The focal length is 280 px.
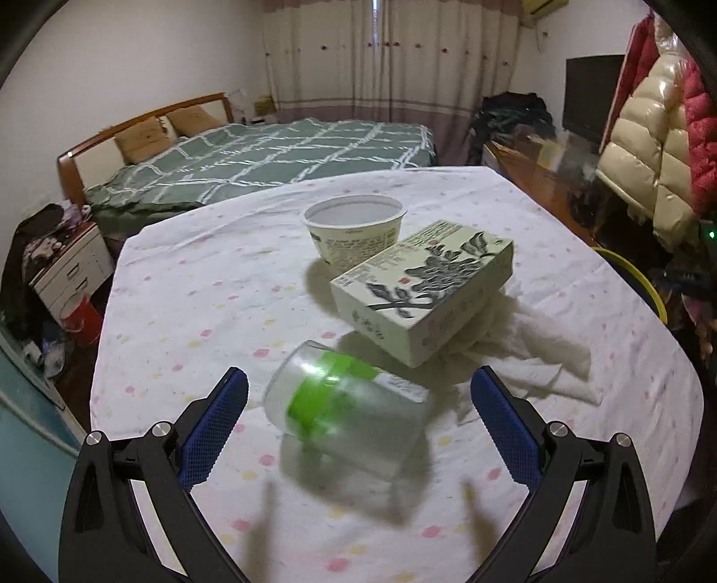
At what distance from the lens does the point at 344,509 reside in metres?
0.111

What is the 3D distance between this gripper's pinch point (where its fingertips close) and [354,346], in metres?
0.062

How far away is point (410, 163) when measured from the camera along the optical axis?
101.9 centimetres

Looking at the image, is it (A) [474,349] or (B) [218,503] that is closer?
(B) [218,503]

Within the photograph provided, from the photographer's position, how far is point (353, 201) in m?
0.268

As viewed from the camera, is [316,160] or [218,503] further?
[316,160]

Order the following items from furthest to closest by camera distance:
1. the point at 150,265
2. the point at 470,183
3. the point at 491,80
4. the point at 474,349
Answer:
the point at 491,80 → the point at 470,183 → the point at 150,265 → the point at 474,349

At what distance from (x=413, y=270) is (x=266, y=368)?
0.118 metres

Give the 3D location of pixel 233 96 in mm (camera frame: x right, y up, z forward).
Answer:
(-1389, 2250, 2288)

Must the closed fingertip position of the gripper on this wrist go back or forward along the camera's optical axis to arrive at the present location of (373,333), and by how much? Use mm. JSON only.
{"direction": "forward", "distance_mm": 29}

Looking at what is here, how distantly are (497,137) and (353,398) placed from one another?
7.784 ft

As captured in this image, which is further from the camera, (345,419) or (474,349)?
(474,349)

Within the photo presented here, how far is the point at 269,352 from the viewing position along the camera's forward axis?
18.7cm

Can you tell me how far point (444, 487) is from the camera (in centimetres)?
11.8

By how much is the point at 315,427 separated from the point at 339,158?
3.930 feet

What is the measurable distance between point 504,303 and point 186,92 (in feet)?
9.836

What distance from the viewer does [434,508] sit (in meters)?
0.109

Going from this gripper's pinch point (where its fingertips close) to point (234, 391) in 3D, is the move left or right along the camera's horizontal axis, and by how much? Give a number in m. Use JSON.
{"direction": "left", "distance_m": 0.047}

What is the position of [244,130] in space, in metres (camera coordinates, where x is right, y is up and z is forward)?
(-1.017, 1.498, 2.032)

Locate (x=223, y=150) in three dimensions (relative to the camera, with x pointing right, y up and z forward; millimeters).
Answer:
(-898, 987, 1532)

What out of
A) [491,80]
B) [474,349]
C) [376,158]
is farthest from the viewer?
[491,80]

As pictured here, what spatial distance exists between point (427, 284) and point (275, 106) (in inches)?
140.97

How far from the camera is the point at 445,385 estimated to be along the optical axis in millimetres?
167

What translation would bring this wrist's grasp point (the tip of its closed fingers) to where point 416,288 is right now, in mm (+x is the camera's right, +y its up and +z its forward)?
(35, 39, 24)

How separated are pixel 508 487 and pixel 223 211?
1.325 feet

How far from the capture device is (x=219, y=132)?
1.847m

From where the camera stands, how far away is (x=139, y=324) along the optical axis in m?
0.202
